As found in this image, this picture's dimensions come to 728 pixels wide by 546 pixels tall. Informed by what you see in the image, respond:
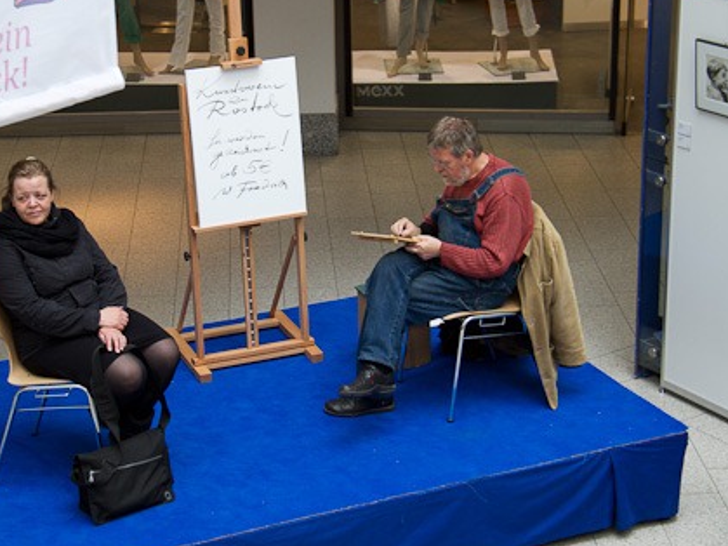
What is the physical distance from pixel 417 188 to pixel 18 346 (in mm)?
4047

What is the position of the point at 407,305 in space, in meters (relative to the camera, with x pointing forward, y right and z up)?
(5.97, 0.16, -0.12)

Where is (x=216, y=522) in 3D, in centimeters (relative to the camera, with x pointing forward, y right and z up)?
(531, -48, -81)

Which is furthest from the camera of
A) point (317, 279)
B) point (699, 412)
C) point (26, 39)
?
point (317, 279)

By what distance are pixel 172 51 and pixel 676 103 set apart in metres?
4.85

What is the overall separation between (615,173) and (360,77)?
1942 mm

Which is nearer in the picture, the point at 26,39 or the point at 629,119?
the point at 26,39

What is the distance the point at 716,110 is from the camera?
6286mm

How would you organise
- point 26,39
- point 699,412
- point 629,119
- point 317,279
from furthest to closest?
1. point 629,119
2. point 317,279
3. point 699,412
4. point 26,39

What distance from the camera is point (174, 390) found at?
20.9ft

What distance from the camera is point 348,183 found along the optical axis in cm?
953

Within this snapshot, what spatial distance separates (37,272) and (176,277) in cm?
244

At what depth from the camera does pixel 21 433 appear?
19.8 feet

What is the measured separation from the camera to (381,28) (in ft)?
34.6

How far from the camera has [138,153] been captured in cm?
1015

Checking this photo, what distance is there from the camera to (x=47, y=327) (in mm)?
5614

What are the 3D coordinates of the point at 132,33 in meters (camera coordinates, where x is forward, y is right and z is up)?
(10.60, -1.51, 1.56)

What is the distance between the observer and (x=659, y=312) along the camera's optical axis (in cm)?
691

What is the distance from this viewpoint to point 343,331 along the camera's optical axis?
22.5 feet

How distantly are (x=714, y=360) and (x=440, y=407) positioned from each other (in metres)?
1.21

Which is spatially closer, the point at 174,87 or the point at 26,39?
the point at 26,39

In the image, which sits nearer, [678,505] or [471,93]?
[678,505]

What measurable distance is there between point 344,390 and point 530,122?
4.96 meters
